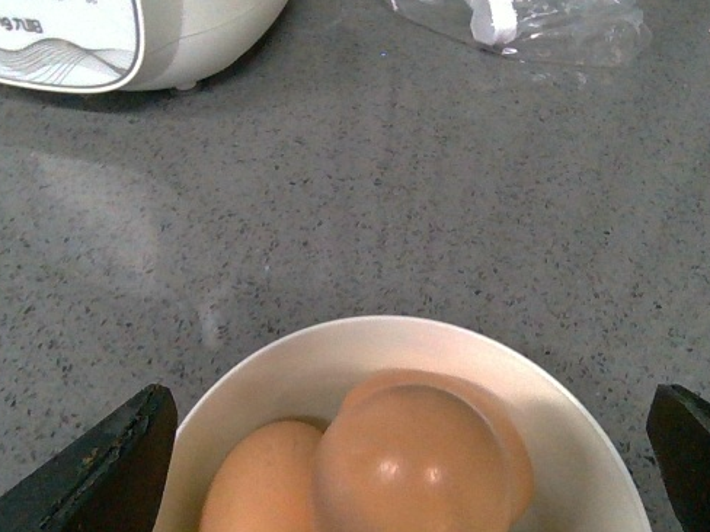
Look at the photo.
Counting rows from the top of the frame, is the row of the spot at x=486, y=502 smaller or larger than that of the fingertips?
The row number is larger for the spot at x=486, y=502.
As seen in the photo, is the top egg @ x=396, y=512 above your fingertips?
No.
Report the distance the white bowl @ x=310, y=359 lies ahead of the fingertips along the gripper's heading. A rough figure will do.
The along-axis distance from the fingertips to the white bowl @ x=310, y=359 works out to 2 inches.
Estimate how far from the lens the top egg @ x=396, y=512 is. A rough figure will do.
By my estimate, the top egg @ x=396, y=512 is 4 inches from the camera.
